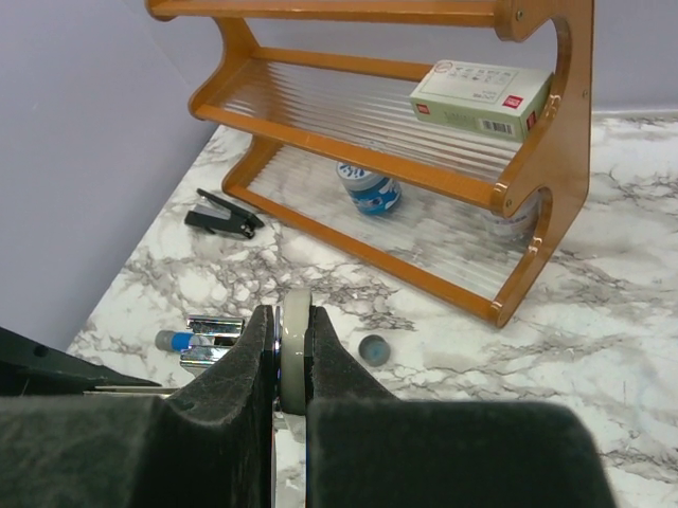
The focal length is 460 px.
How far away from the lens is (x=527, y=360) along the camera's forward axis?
45.1 centimetres

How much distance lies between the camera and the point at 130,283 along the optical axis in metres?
0.759

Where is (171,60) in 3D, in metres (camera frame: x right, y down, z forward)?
(-0.320, -0.369, 0.858)

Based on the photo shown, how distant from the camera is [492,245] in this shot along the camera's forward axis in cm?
53.0

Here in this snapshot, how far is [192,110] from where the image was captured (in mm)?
654

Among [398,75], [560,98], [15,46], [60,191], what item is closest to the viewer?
[560,98]

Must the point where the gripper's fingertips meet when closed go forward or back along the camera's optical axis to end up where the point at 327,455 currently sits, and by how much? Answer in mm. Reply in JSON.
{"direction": "back", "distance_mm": 117}

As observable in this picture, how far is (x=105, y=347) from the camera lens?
69.8 centimetres

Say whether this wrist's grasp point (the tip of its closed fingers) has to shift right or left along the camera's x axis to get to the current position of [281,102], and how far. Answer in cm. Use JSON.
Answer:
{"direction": "left", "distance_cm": 6.4}

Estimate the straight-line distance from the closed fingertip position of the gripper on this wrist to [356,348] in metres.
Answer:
0.391

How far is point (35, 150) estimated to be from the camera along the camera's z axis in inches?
27.12

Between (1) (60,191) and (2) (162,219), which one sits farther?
(2) (162,219)

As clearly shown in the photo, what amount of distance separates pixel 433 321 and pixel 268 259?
263 mm

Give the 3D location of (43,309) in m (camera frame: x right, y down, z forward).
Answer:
(-0.492, 0.093, 0.734)

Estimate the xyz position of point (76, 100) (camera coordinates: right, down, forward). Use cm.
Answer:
(-43.2, -25.4, 73.0)

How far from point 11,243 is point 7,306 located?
3.90 inches

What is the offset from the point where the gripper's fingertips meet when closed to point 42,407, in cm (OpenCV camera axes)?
(-0.8, -0.8, -11.6)

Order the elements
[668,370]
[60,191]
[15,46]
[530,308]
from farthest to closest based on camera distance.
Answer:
[60,191] → [15,46] → [530,308] → [668,370]

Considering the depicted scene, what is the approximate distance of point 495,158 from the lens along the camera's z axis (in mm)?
399

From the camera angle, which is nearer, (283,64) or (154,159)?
(283,64)

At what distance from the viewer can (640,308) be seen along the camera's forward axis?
1.436 ft

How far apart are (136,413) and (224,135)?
0.925 m

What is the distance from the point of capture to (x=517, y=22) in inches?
11.04

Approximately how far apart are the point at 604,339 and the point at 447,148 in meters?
0.229

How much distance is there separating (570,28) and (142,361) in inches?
24.97

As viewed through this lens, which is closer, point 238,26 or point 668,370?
point 668,370

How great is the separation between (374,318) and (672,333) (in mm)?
281
